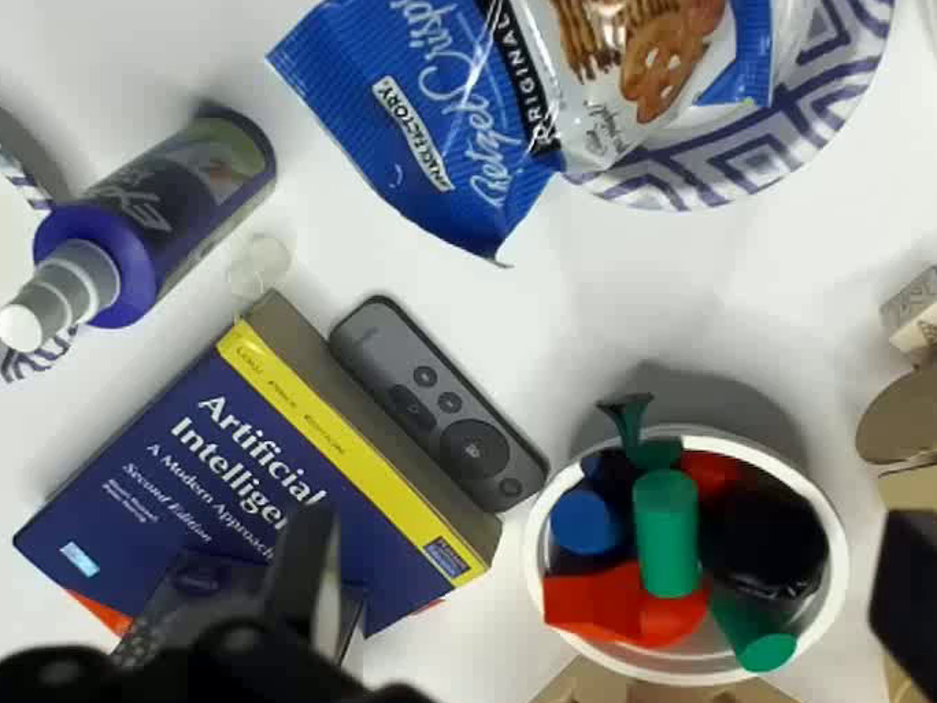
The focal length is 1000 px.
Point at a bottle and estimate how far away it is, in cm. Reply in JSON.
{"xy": [123, 237], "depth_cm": 36.9}
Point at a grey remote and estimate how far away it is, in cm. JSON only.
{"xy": [385, 351], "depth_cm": 52.3}
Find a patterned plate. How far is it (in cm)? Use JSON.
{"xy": [702, 166], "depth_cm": 41.4}
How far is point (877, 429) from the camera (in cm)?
42.3
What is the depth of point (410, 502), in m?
0.523
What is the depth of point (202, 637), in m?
0.115
